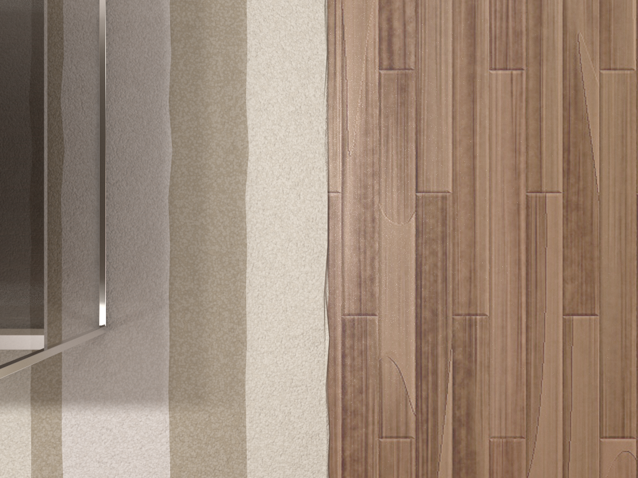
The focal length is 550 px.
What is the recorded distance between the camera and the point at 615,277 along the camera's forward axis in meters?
1.29

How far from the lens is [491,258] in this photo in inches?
50.7

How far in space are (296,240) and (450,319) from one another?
40cm

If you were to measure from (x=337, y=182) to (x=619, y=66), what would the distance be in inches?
28.0

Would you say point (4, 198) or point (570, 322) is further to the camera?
point (570, 322)

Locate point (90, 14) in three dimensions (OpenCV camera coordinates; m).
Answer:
(-0.53, -0.52, 1.28)

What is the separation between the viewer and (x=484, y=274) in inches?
50.7

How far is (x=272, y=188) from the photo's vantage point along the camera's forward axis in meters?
1.28

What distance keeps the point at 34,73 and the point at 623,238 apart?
4.26ft

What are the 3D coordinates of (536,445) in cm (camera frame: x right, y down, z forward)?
(51, 48, 129)

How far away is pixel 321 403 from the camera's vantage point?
128 cm

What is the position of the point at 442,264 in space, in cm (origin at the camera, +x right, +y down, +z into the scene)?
(29, 6, 129)

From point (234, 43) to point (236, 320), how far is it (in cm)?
64

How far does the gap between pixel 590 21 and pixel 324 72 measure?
24.9 inches

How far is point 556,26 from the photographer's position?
1.29 metres

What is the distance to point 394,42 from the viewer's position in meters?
1.29

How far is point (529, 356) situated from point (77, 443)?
1.07 metres

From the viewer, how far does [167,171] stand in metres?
1.28

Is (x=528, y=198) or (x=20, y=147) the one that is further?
(x=528, y=198)

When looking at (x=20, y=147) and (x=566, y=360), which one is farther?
(x=566, y=360)

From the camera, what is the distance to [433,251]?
4.22 feet
